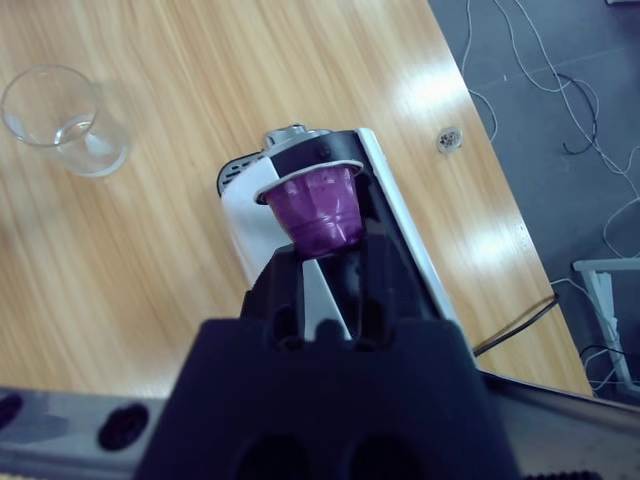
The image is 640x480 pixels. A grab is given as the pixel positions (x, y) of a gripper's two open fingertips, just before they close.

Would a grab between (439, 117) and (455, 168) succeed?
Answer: Yes

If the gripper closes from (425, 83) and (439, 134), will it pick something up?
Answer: No

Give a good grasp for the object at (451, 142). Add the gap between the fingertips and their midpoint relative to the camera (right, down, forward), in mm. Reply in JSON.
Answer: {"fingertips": [[436, 120], [456, 165]], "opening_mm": 70, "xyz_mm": [171, -159, 427]}

